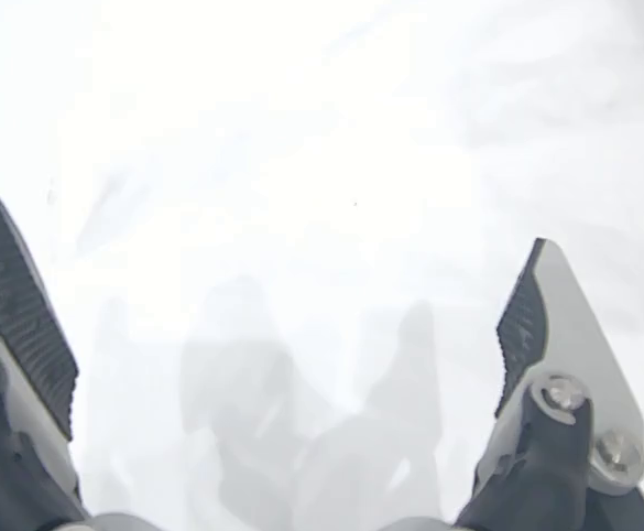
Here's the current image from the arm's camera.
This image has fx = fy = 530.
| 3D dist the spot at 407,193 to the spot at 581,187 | 67 mm |
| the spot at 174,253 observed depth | 212 mm |
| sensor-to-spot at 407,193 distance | 217 mm |
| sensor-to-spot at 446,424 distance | 189 mm |
